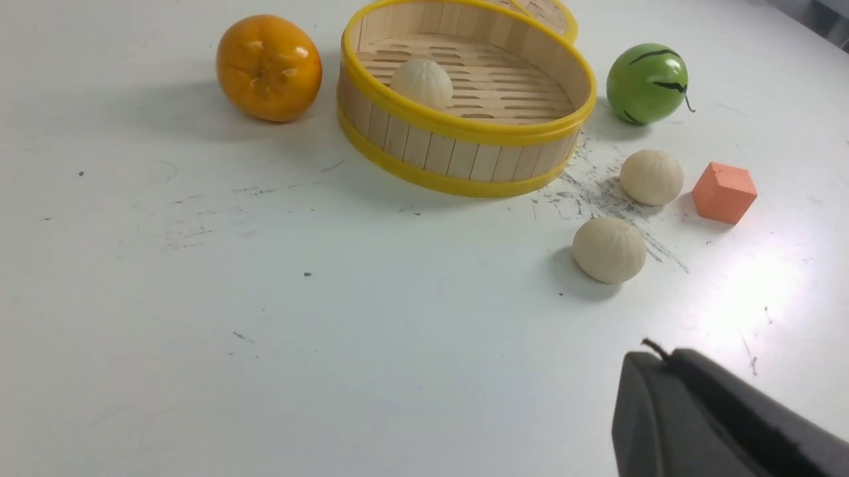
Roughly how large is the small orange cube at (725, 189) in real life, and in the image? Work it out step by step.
Actual size ~ 4.8 cm
Opposite edges: (718, 220), (731, 166)
Apparent size = sqrt((731 - 718)**2 + (220 - 166)**2) = 56 px
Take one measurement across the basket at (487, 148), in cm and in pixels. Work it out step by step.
Actual size ~ 20.8 cm
Opposite edges: (338, 84), (592, 110)
Apparent size = sqrt((592 - 338)**2 + (110 - 84)**2) = 255 px
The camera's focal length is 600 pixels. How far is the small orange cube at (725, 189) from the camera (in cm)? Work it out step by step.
Distance from the camera = focal length * actual size / apparent size = 600 * 4.8 / 56 = 51.4 cm
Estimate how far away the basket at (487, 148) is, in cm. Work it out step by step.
Distance from the camera = focal length * actual size / apparent size = 600 * 20.8 / 255 = 48.9 cm
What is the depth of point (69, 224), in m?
0.387
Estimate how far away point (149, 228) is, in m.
0.397
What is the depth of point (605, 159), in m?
0.559
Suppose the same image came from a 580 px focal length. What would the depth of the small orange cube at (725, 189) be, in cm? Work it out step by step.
Distance from the camera = focal length * actual size / apparent size = 580 * 4.8 / 56 = 49.7 cm
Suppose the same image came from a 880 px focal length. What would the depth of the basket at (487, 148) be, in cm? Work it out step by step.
Distance from the camera = focal length * actual size / apparent size = 880 * 20.8 / 255 = 71.8 cm
